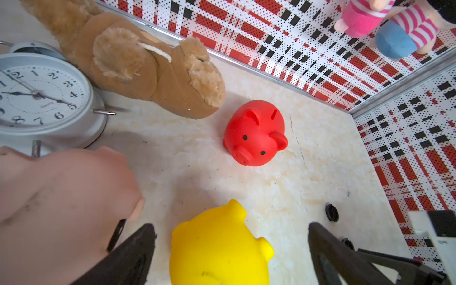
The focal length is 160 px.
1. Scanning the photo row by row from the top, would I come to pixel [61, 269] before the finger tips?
No.
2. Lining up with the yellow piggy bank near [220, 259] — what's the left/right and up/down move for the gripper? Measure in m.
0.009 m to the left / 0.070 m down.
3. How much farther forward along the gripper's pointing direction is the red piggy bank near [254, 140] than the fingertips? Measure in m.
0.161 m.
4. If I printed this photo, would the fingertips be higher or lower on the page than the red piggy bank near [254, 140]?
Lower.
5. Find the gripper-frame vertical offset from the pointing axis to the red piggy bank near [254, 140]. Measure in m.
0.024 m down.
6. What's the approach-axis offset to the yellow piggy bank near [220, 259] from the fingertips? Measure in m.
0.023 m.
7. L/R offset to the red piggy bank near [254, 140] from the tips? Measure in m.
0.037 m to the right.
